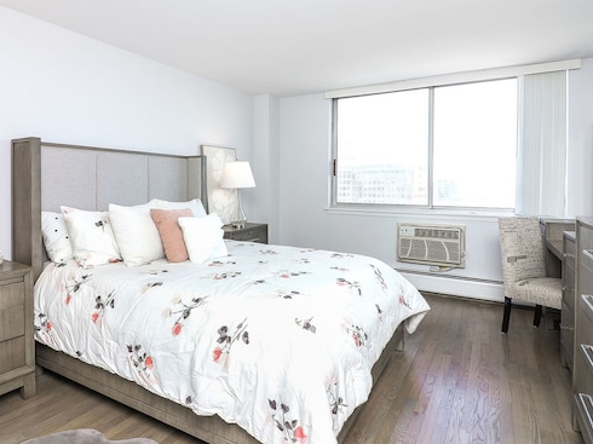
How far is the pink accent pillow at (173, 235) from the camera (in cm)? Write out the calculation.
Opposite edges: (173, 209), (173, 262)
True size ≈ 36.4 cm
Size in the image = 262 − 209 = 53 px
Focal length ≈ 390 px
Depth = focal length × true size ÷ size in the image = 390 × 36.4 ÷ 53 = 267.8 cm
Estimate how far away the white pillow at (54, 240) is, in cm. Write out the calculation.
Opposite edges: (49, 211), (62, 263)
True size ≈ 35.7 cm
Size in the image = √((62 − 49)² + (263 − 211)²) = 54 px
Depth = focal length × true size ÷ size in the image = 390 × 35.7 ÷ 54 = 257.8 cm
